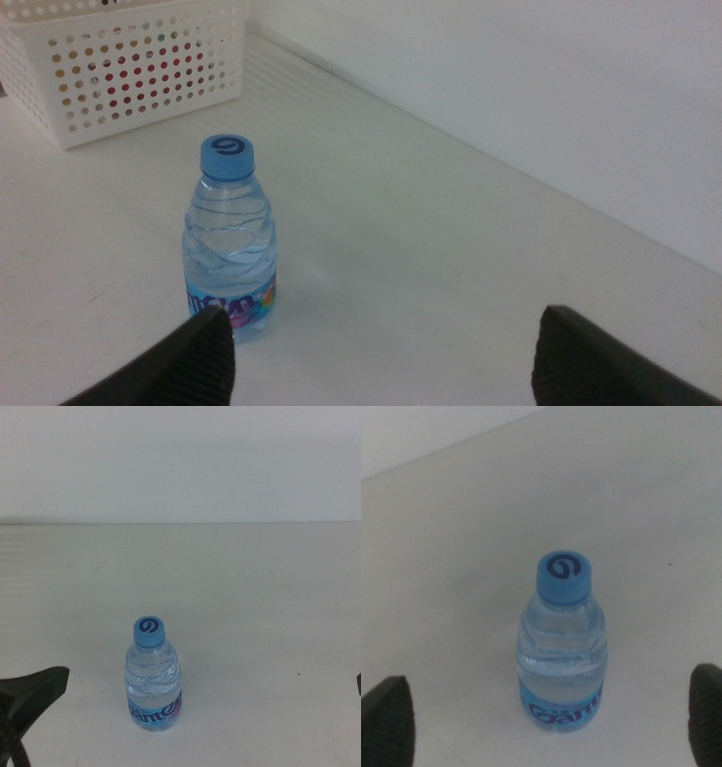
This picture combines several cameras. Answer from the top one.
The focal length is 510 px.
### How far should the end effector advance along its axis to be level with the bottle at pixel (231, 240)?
191 millimetres

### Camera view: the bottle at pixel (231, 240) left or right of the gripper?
left

